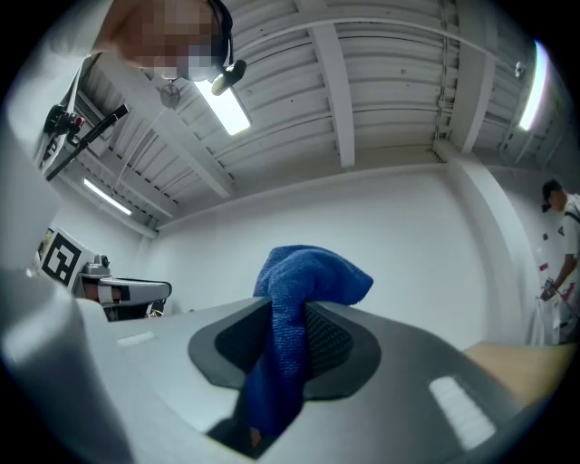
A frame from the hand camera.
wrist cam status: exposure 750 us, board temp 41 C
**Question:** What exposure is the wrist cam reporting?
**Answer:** The wrist cam is reporting an exposure of 750 us.

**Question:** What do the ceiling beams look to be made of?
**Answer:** painted metal

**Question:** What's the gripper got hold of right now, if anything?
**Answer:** a blue cloth

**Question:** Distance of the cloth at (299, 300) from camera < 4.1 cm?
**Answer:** no

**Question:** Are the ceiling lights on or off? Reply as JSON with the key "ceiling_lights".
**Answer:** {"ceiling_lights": "on"}

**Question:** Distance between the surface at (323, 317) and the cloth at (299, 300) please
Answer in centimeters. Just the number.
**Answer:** 2.8

